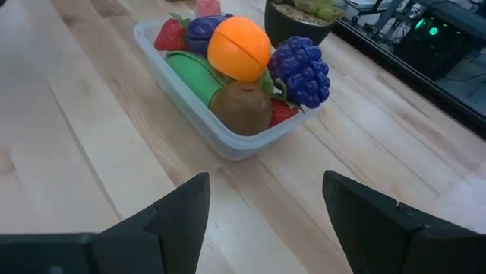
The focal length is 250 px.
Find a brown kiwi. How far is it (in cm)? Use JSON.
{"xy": [240, 105], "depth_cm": 18.5}
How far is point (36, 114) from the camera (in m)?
0.210
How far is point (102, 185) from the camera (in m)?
0.186
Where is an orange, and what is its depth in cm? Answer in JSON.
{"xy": [240, 46], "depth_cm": 18.9}
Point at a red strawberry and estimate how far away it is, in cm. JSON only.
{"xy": [282, 111], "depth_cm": 20.9}
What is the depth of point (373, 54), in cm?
42.9
